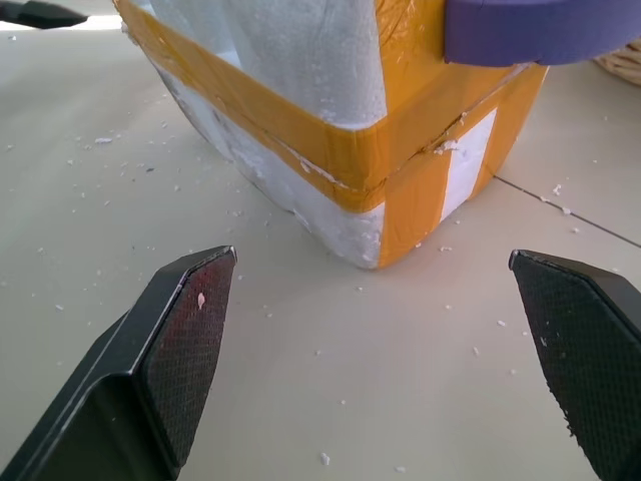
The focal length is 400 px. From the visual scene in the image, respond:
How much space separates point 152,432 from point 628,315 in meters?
0.08

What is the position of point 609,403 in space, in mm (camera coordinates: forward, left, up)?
(66, -50, -28)

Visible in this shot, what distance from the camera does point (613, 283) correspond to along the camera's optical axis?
7.2 centimetres

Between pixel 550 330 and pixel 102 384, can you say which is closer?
pixel 102 384

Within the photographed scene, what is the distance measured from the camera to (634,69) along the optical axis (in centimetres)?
28.4

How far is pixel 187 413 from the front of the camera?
0.229ft

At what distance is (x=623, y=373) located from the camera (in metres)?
0.06

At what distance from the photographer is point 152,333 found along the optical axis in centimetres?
6.3

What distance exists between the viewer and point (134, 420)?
0.198 feet

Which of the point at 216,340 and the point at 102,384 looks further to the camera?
the point at 216,340

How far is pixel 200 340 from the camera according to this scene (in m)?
0.08

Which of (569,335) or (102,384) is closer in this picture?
(102,384)

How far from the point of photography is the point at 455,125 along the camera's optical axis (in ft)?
0.55

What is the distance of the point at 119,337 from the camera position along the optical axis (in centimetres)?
6.3

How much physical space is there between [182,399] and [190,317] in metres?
0.01

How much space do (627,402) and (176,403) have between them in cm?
7.3

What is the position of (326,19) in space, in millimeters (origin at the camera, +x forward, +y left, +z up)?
(99, -3, 56)

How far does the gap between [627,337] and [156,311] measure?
7.8 centimetres

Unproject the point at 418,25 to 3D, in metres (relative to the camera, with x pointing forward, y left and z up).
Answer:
(0.108, -0.028, 0.059)
